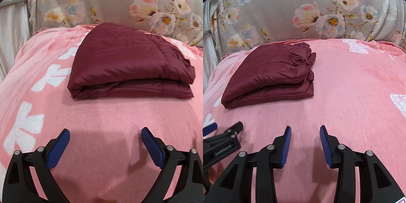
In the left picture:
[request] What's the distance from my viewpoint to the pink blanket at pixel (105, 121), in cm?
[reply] About 13.2 cm
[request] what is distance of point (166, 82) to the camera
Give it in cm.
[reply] About 13.3 cm
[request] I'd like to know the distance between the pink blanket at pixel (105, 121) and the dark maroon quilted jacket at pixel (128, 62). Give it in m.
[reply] About 0.088 m
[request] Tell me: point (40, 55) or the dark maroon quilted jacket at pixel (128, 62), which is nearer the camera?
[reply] The dark maroon quilted jacket at pixel (128, 62)
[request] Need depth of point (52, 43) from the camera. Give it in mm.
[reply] About 361 mm
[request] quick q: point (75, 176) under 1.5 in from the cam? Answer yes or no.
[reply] No
